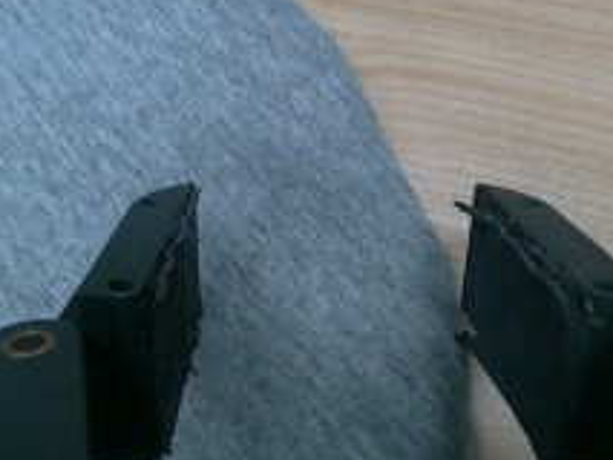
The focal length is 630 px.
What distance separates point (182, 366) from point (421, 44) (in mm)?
82

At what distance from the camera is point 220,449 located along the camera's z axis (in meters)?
0.105

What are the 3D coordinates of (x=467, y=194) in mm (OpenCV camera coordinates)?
(31, -7, 121)

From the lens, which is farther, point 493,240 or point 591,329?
point 493,240

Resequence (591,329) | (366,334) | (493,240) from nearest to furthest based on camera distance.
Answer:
(591,329)
(493,240)
(366,334)

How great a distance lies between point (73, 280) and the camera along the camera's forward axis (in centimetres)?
11.3

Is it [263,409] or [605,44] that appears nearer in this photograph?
[263,409]

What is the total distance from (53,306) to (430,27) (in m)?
0.092

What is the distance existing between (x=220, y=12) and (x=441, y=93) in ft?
0.157

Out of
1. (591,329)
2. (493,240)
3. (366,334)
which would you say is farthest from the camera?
(366,334)

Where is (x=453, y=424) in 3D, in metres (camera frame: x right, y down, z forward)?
(0.024, 0.032, 0.107)

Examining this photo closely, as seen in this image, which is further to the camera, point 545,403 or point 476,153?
point 476,153

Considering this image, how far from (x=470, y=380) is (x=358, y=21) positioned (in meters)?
0.074

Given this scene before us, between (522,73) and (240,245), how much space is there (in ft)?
0.219

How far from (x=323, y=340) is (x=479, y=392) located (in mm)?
28

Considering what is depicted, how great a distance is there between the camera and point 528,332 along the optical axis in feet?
0.256

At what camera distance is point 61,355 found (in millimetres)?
63

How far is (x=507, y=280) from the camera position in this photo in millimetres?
83

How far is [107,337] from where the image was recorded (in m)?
0.067

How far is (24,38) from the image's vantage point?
123mm

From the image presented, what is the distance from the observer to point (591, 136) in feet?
0.406

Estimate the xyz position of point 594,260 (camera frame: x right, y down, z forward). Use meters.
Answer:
(0.032, 0.003, 0.072)

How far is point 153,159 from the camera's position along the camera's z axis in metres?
0.118
